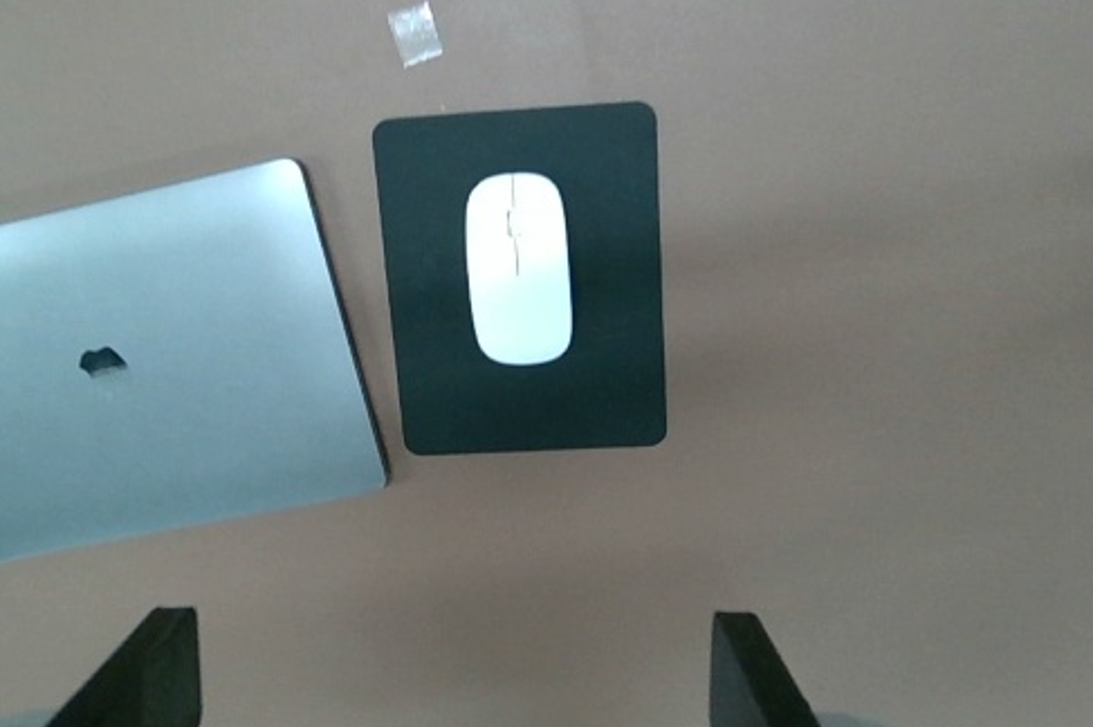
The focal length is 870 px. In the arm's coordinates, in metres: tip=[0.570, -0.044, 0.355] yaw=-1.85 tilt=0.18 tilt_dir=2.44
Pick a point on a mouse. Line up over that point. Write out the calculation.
Mouse: pixel (519, 270)
Spot straight below the gripper: (538, 256)
Offset right in the picture: about -0.011 m
Offset up in the picture: about -0.008 m
Picture right, in the arm's axes = (cos(yaw), sin(yaw)) = (cos(-1.85), sin(-1.85)) = (-0.276, -0.961)
Picture up, in the arm's axes = (-sin(yaw), cos(yaw)) = (0.961, -0.276)
Move = offset right * picture right + offset up * picture up = -0.011 * (-0.276, -0.961) + (-0.008) * (0.961, -0.276) = (-0.005, 0.013) m
New position = tip + move = (0.570, -0.044) + (-0.005, 0.013) = (0.565, -0.031) m
Length of the move = sqrt((-0.005)^2 + 0.013^2) = 0.014 m
Lined up to begin with (within 0.02 m)? 0.014 < 0.02, so yes
